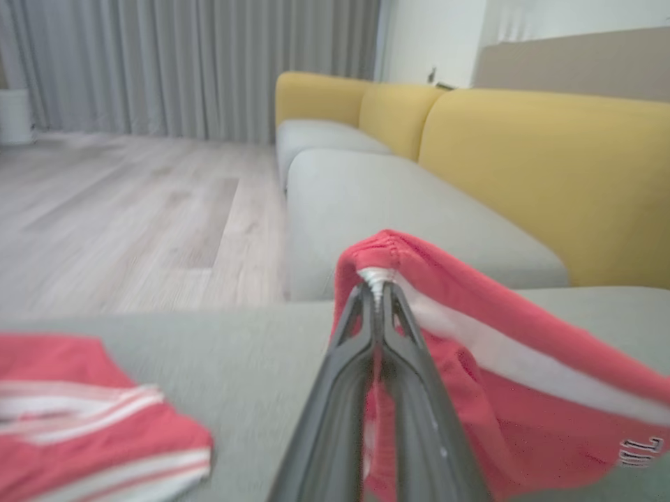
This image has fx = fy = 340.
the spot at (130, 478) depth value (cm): 19.4
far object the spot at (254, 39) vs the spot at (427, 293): spot at (254, 39)
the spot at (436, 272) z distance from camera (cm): 11.4
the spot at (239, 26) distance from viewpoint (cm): 312.7
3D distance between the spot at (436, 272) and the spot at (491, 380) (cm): 5.8
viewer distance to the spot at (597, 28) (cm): 123.9
